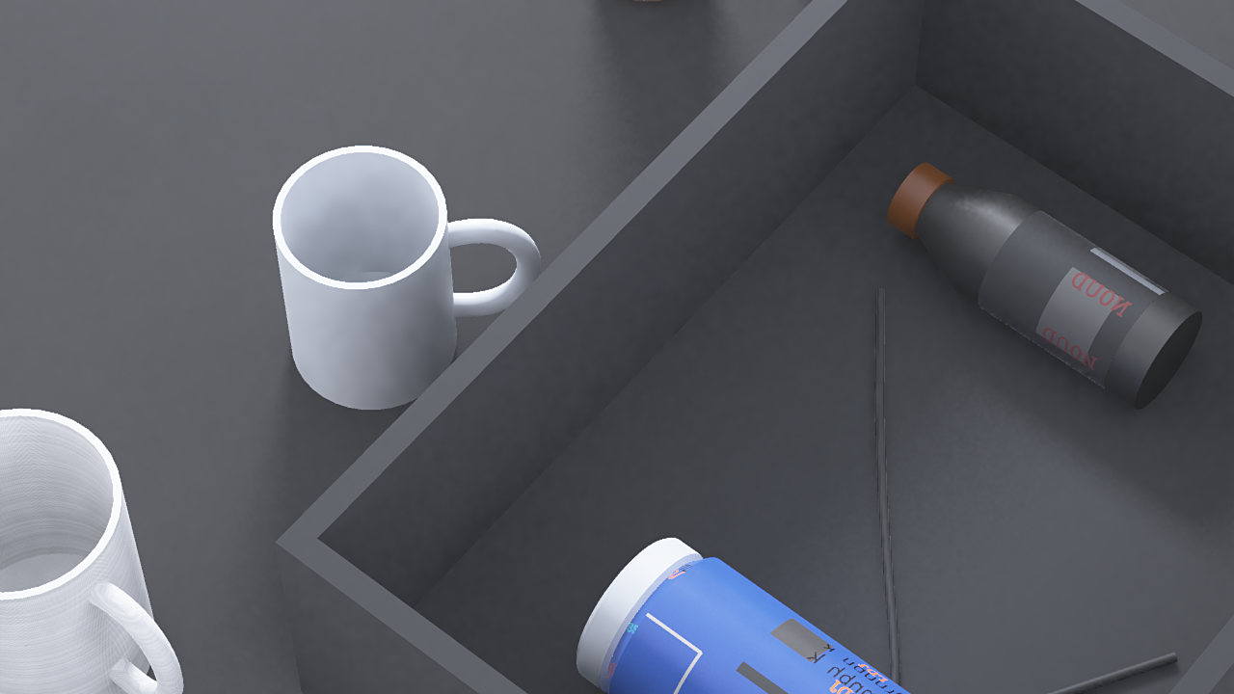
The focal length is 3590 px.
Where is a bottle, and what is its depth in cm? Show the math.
Pixel: (1049, 283)
Endpoints: (899, 187), (1178, 366)
Span in the image = √((1178 − 899)² + (366 − 187)²) = 331 px
Physical span ≈ 13.7 cm
Distance from the camera = focal length × physical span ÷ span in the image = 3590 × 13.7 ÷ 331 = 148.6 cm
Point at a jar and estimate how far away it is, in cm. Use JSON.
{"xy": [710, 635], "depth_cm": 134.3}
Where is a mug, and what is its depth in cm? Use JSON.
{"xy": [374, 239], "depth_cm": 150.0}
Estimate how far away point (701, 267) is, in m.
1.48
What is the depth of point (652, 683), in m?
1.35
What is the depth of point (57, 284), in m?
1.52
